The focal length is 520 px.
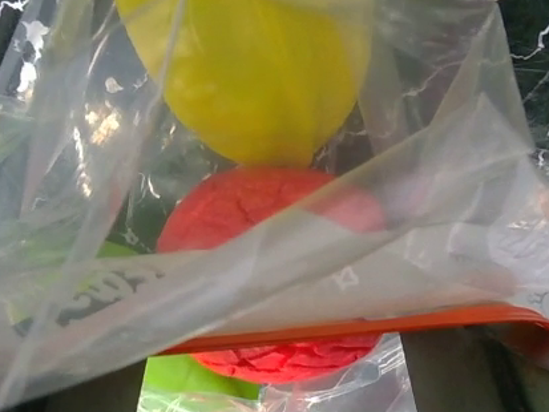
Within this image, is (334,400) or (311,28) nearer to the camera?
(311,28)

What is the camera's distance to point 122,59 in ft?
0.561

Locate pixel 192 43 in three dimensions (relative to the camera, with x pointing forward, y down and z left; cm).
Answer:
(11.1, -3.5, 1.8)

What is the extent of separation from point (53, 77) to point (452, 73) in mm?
134

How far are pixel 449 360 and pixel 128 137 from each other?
12.6 centimetres

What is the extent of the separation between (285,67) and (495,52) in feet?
0.263

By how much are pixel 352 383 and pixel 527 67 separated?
13.0cm

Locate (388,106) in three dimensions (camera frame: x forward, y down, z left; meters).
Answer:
(0.162, -0.031, -0.036)

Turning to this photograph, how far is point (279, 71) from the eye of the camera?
0.370 ft

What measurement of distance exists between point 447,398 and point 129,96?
0.132 metres

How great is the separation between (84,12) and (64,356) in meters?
0.124

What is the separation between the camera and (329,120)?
12.4 centimetres

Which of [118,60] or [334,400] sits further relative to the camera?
[334,400]

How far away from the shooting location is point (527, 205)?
0.171m

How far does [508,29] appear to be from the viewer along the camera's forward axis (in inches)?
6.07

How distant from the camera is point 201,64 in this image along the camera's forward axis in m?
0.113

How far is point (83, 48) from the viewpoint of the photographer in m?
0.174

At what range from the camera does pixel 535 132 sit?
164 mm

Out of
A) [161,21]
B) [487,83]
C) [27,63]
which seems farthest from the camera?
[27,63]

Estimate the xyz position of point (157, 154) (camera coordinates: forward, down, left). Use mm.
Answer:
(178, -18, 40)

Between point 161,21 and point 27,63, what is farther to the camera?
point 27,63

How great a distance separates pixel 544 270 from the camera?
0.174 metres

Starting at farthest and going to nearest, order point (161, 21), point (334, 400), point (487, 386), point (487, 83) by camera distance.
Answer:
point (334, 400) > point (487, 83) > point (161, 21) > point (487, 386)
